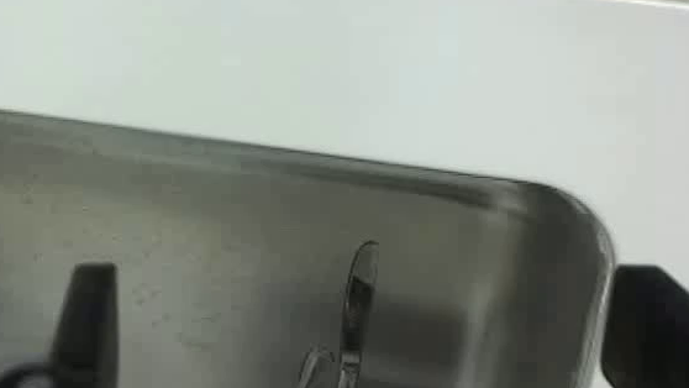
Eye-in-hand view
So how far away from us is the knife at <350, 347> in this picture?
about 677 mm
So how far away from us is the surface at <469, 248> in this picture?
about 663 mm
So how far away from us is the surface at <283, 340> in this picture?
about 678 mm
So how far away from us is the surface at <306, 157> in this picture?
about 501 mm
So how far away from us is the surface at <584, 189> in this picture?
about 507 mm
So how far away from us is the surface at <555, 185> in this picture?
about 506 mm
